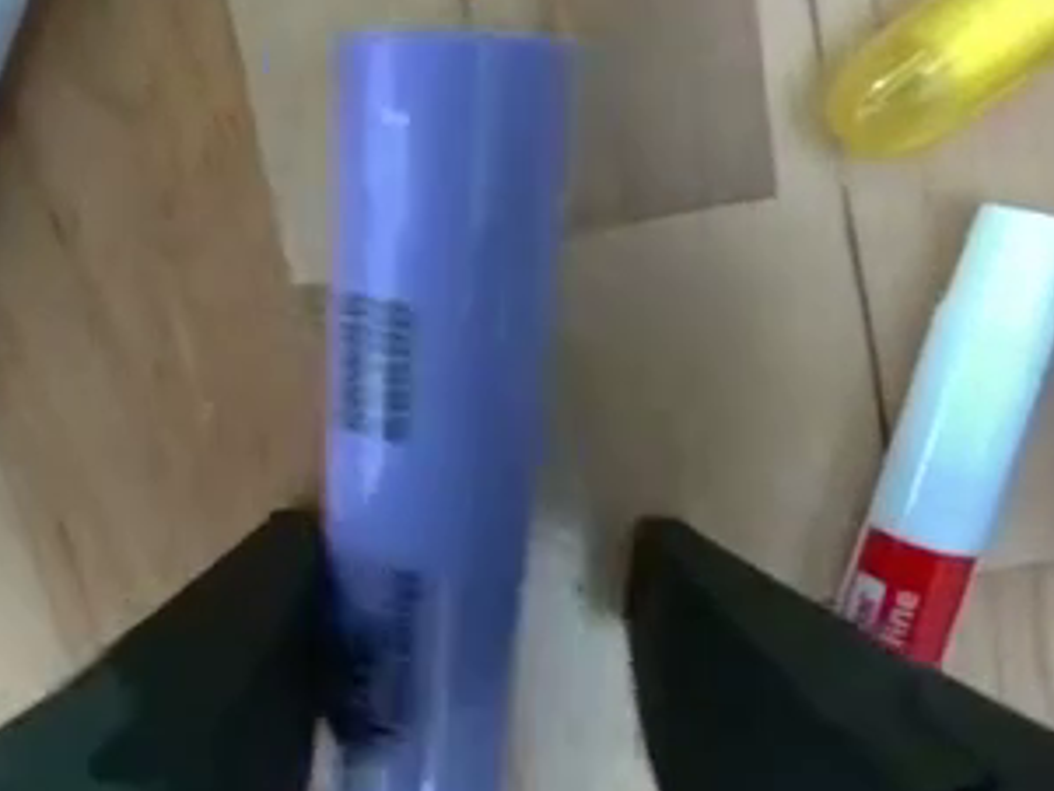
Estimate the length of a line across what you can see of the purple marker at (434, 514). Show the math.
True size ≈ 1.6 cm
Opposite edges: (323, 510), (529, 518)
Size in the image = sqrt((529 - 323)^2 + (518 - 510)^2) = 206 px
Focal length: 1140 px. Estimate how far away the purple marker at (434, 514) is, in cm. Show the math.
Depth = focal length * true size / size in the image = 1140 * 1.6 / 206 = 8.9 cm
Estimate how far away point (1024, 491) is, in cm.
9.8
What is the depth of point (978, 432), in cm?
9.3
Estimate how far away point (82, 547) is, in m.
0.10
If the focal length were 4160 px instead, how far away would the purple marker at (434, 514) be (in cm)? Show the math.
Depth = focal length * true size / size in the image = 4160 * 1.6 / 206 = 32.3 cm
